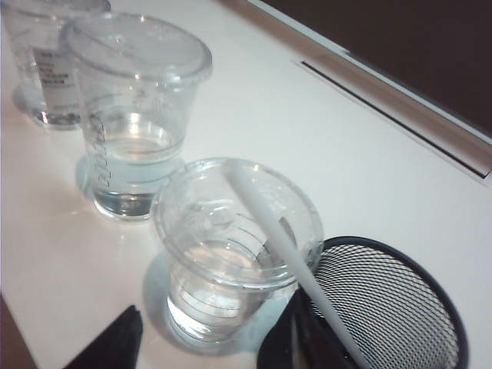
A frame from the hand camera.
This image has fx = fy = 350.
Is the cup at (34, 22) within a radius of 30in around the gripper fingertips?
A. No
B. Yes
B. Yes
